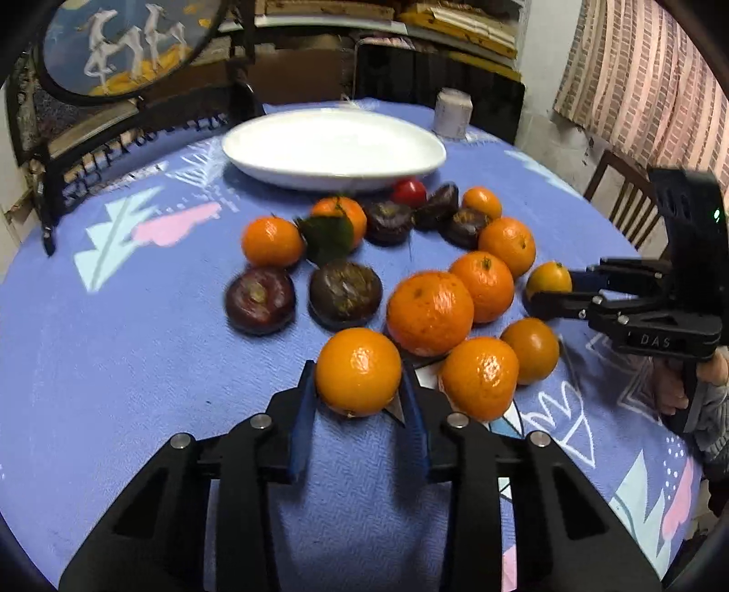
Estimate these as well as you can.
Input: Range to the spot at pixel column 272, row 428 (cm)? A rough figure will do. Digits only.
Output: 7
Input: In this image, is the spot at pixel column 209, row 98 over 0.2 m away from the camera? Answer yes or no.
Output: yes
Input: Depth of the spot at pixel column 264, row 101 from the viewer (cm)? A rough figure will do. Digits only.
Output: 86
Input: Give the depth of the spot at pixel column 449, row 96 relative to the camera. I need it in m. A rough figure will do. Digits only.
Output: 0.37
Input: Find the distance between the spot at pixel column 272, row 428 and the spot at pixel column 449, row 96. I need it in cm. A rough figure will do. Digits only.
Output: 52
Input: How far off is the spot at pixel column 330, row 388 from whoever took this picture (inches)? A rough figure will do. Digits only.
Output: 4
